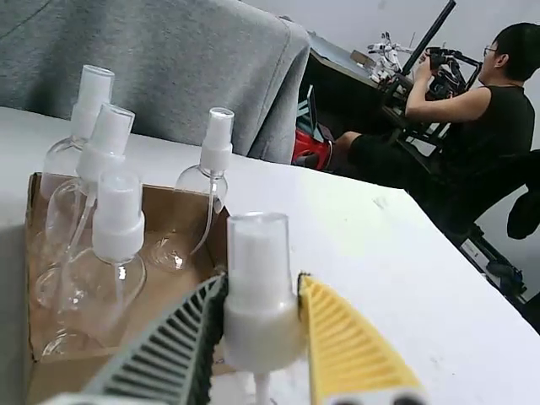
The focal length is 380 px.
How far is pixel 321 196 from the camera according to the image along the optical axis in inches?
22.39

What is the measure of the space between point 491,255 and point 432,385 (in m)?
1.604

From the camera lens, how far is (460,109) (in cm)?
126.3

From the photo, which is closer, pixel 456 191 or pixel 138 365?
pixel 138 365

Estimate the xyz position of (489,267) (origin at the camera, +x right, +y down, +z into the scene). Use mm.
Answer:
(985, 292, 1721)

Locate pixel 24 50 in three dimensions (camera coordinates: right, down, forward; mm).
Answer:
(-241, -149, 370)

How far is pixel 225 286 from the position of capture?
0.377 ft

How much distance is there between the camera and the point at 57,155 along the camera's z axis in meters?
0.245

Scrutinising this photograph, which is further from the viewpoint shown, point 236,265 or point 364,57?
point 364,57

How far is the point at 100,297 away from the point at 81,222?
0.053m

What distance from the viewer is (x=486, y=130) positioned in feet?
4.007

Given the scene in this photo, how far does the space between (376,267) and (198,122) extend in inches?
11.42

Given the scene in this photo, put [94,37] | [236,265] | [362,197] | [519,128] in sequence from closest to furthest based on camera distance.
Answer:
[236,265], [94,37], [362,197], [519,128]

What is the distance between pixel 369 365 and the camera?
86mm

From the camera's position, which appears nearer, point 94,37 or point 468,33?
point 94,37

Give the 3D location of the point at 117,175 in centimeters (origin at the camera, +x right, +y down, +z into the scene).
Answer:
(-6.5, -1.2, 16.3)

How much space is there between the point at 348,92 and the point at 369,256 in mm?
1324

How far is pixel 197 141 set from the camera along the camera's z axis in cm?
50.1

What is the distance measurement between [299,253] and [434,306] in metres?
0.185

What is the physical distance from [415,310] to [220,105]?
0.342m

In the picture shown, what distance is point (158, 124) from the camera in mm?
471

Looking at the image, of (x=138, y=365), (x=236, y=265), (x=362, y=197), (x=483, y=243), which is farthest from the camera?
(x=483, y=243)

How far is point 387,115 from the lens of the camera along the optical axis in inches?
63.49
